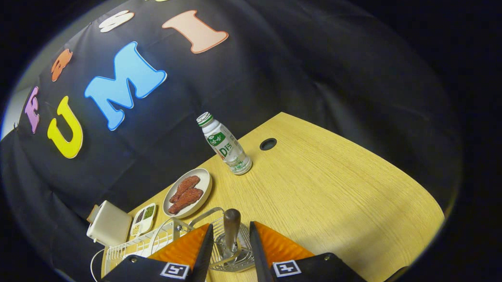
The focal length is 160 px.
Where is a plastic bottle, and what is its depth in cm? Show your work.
Pixel: (224, 143)
Edges: (214, 151), (233, 135)
Span in pixels = sqrt((233 - 214)**2 + (151 - 135)**2) = 25 px
Real span ~ 5.8 cm
Depth = focal length * real span / span in pixels = 160 * 5.8 / 25 = 37.1 cm
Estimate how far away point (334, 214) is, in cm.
19.1
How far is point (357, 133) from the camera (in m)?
0.510
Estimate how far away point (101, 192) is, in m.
0.621
